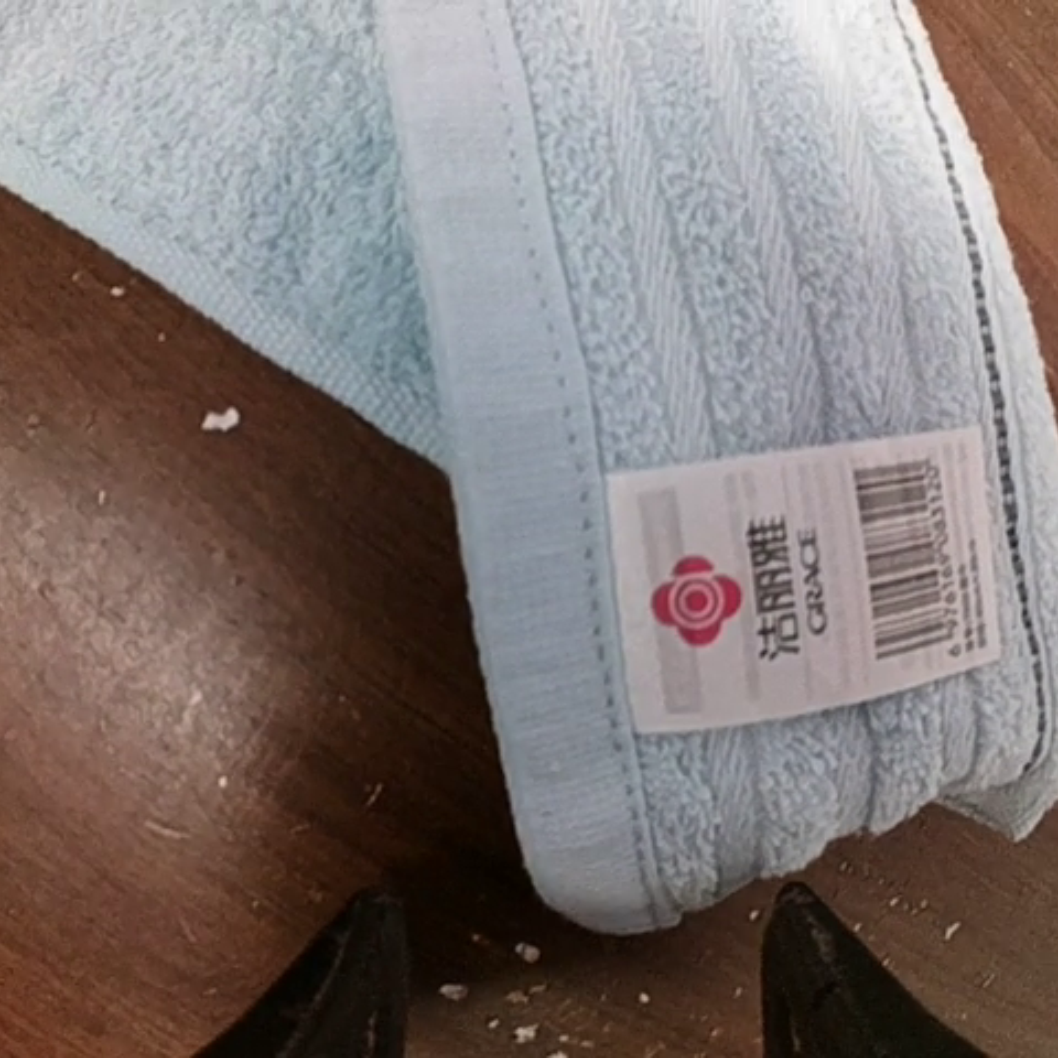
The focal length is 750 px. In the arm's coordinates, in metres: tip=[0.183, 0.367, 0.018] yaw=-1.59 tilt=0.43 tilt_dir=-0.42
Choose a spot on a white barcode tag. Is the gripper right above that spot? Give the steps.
White barcode tag: at (821, 578)
Where the gripper would land: (583, 925)
Offset right in the image: about 0.024 m
Offset up in the image: about 0.048 m
Image right, in the arm's axes = (cos(yaw), sin(yaw)) = (cos(-1.59), sin(-1.59)) = (-0.019, -1.000)
Image up, in the arm's axes = (-sin(yaw), cos(yaw)) = (1.000, -0.019)
Move = offset right * image right + offset up * image up = 0.024 * (-0.019, -1.000) + 0.048 * (1.000, -0.019) = (0.048, -0.025) m
Goal = tip + move = (0.183, 0.367) + (0.048, -0.025) = (0.231, 0.342) m
Length of the move = sqrt(0.048^2 + (-0.025)^2) = 0.054 m
Lined up (within 0.02 m)? 0.054 >= 0.02, so no
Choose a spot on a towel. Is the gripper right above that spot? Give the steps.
Towel: at (591, 243)
Where the gripper would land: (583, 925)
Offset right in the image: about -0.001 m
Offset up in the image: about 0.086 m
Image right, in the arm's axes = (cos(yaw), sin(yaw)) = (cos(-1.59), sin(-1.59)) = (-0.019, -1.000)
Image up, in the arm's axes = (-sin(yaw), cos(yaw)) = (1.000, -0.019)
Move = offset right * image right + offset up * image up = -0.001 * (-0.019, -1.000) + 0.086 * (1.000, -0.019) = (0.086, -0.001) m
Goal = tip + move = (0.183, 0.367) + (0.086, -0.001) = (0.269, 0.366) m
Length of the move = sqrt(0.086^2 + (-0.001)^2) = 0.086 m
Lined up (within 0.02 m)? 0.086 >= 0.02, so no
